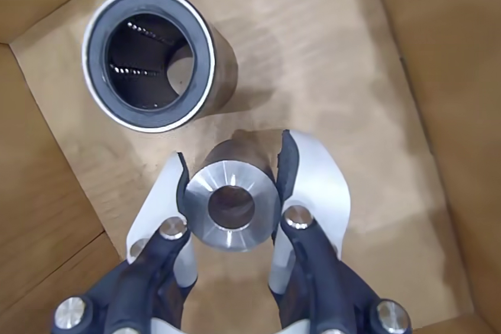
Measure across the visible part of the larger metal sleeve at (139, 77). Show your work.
Real span: about 4.9 cm
Edge pixels: (105, 112), (201, 16)
Span in pixels = sqrt((201 - 105)^2 + (112 - 16)^2) = 136 px
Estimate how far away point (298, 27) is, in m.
0.153
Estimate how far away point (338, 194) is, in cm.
8.9
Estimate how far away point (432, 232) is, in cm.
16.7
